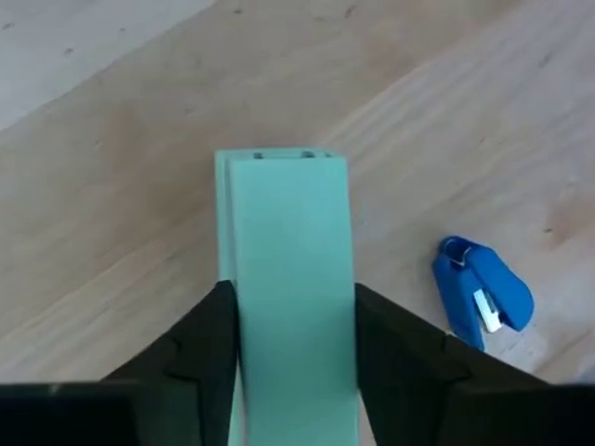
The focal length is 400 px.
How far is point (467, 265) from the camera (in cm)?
13.5
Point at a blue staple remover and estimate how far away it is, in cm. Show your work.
Location: (482, 290)
Edges: (452, 237), (500, 327)
Span in the image = √((500 − 452)² + (327 − 237)²) = 102 px
Real span ≈ 3.5 cm
Distance from the camera = focal length × real span / span in the image = 400 × 3.5 / 102 = 13.7 cm
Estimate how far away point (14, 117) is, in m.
0.105
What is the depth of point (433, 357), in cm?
6.6
